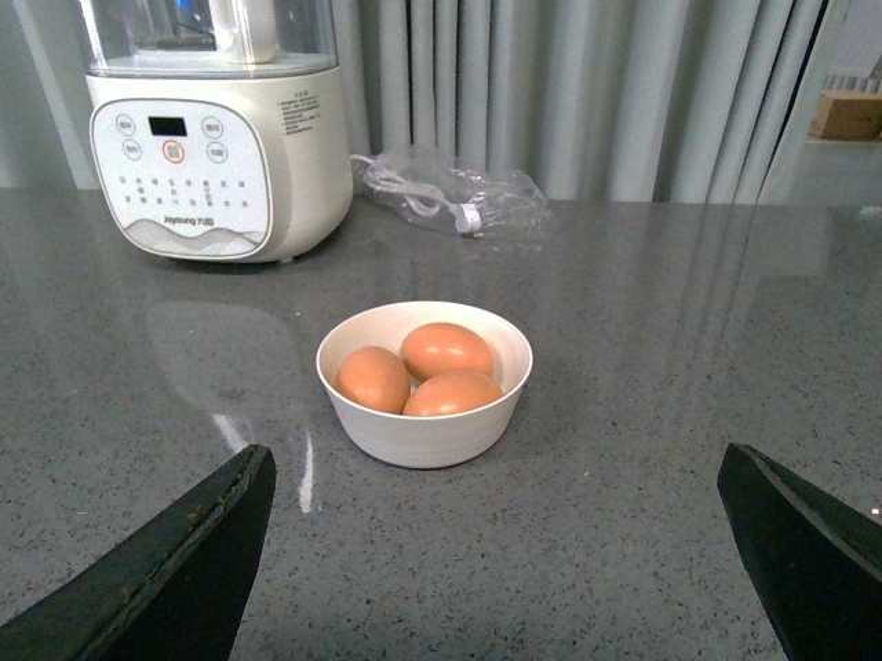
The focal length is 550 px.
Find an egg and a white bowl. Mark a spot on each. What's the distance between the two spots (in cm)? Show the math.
Egg: at (372, 379), depth ≈ 29.2 cm
White bowl: at (438, 441), depth ≈ 26.9 cm
Difference in the image plane ≈ 4.5 cm
Depth difference = 29.2 − 26.9 = 2.3 cm
Straight-line distance = √(difference in the image plane² + depth difference²) = √(4.5² + 2.3²) = 5.1 cm
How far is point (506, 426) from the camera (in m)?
0.30
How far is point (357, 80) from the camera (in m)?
0.65
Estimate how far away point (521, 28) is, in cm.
62.1
